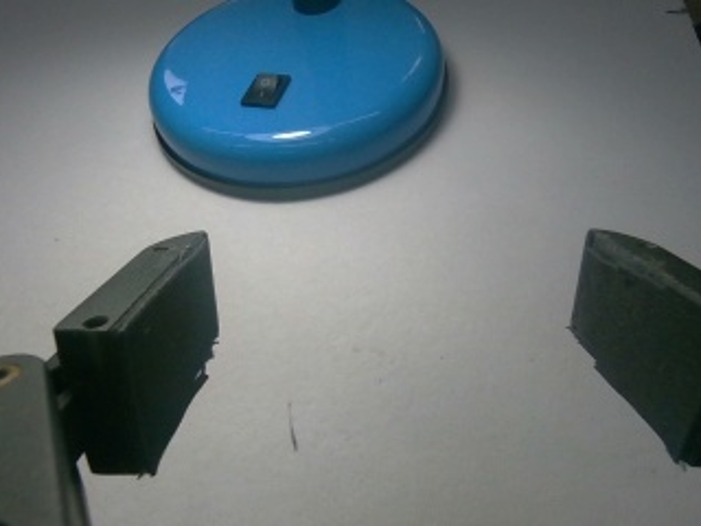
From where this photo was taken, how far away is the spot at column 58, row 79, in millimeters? approximately 271 mm
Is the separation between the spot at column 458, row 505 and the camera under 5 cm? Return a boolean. false
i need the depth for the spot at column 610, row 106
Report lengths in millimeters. approximately 215 mm
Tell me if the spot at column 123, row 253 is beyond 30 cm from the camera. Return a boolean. false
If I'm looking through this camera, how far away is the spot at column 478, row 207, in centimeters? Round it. approximately 19 cm
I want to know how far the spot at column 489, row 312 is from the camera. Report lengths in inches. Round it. approximately 6 in
